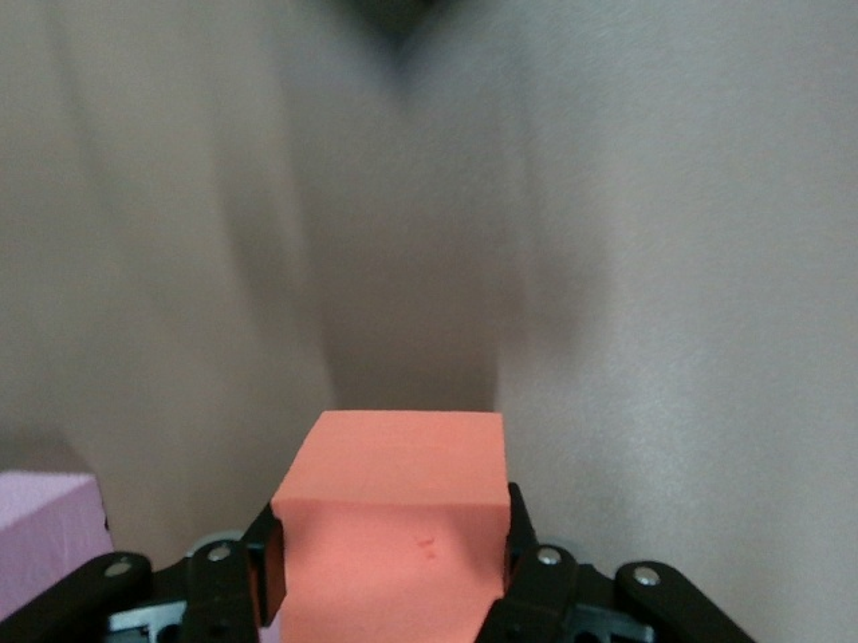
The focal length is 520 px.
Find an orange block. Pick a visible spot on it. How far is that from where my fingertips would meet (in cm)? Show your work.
Where the fingertips would meet: pixel (400, 523), depth ≈ 16.4 cm
Orange block: pixel (392, 501), depth ≈ 12.3 cm
Ahead = object depth − fingertip depth = 12.3 − 16.4 = -4.1 cm
Right of the fingertips ≈ 0.1 cm
Down from the fingertips ≈ -2.1 cm
Distance = √(ahead² + right² + down²) = √((-4.1)² + 0.1² + (-2.1)²) = 4.6 cm
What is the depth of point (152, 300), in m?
0.230
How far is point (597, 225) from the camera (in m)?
0.183
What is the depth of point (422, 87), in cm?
18.7
